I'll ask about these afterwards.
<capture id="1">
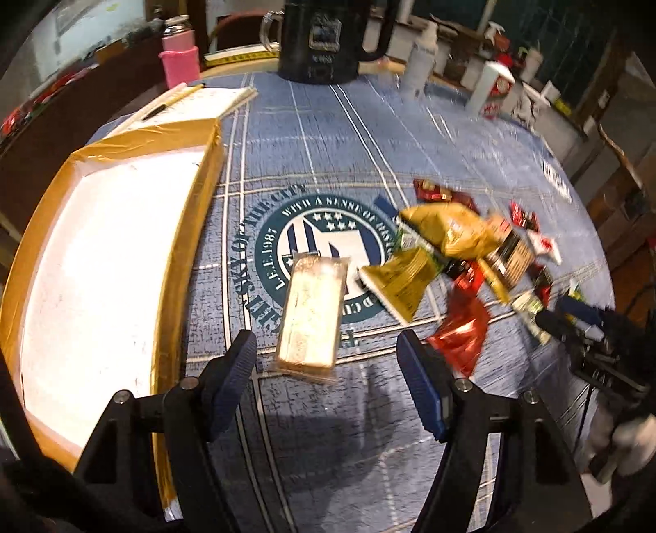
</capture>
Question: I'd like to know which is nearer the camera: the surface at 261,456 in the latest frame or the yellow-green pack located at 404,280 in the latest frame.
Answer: the surface at 261,456 in the latest frame

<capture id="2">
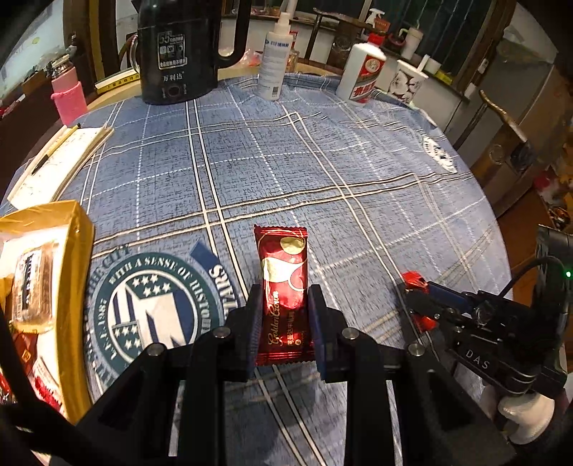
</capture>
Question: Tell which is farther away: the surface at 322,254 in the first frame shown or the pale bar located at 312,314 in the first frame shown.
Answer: the surface at 322,254 in the first frame shown

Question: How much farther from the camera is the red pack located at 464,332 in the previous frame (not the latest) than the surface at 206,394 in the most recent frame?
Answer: 3.7 inches

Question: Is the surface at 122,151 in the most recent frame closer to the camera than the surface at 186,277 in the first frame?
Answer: no

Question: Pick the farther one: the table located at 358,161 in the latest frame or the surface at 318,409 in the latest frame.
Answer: the table located at 358,161 in the latest frame

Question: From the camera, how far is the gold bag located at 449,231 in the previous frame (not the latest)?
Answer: 6.8 inches

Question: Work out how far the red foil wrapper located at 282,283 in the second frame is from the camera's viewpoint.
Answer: 4.7 inches

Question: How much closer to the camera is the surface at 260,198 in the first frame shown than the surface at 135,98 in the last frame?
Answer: 3.7 inches

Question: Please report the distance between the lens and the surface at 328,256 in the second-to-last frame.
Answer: 7.6 inches

